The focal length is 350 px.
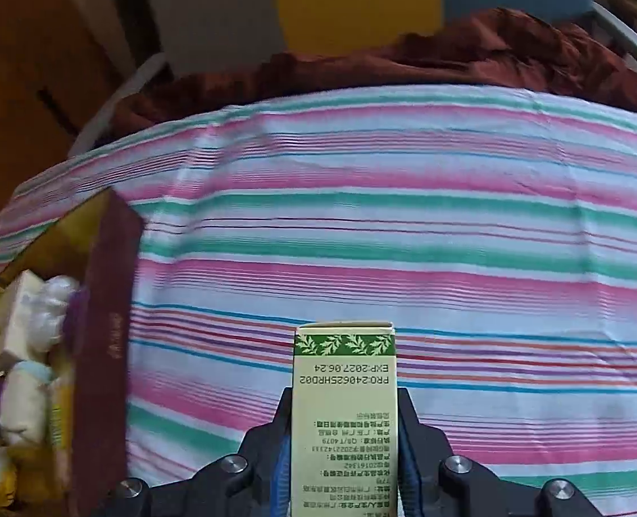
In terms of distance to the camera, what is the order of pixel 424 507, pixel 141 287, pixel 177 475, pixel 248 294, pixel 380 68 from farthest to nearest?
pixel 380 68 → pixel 141 287 → pixel 248 294 → pixel 177 475 → pixel 424 507

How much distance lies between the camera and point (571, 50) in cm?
36.7

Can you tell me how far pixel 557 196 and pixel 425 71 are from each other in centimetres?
21.0

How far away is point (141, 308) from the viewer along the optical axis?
10.10 inches

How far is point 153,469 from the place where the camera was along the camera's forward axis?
177 mm

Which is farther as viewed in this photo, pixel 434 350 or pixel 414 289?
pixel 414 289

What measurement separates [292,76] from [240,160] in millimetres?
131

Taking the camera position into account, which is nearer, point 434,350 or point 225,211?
point 434,350

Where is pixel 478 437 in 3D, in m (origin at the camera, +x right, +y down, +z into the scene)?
(0.082, 0.090, 0.148)

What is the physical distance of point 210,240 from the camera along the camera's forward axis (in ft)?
0.887

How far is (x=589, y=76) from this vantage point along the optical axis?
14.34 inches

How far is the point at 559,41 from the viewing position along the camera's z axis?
1.181 ft

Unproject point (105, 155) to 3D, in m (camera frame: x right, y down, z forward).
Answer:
(-0.335, -0.171, 0.462)

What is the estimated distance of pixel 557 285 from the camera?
18.1 cm

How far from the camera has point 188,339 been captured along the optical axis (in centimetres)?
22.5

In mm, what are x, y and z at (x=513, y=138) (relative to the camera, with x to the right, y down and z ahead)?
(165, -110, 257)

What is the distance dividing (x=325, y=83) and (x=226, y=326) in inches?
11.28

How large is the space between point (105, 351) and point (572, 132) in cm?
42.1

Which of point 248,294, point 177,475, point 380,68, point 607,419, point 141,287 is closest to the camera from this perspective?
point 607,419

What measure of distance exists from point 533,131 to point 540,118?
0.029 meters

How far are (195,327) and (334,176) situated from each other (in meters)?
0.156

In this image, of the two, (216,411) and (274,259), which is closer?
(216,411)

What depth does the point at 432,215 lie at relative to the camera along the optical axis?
0.761ft
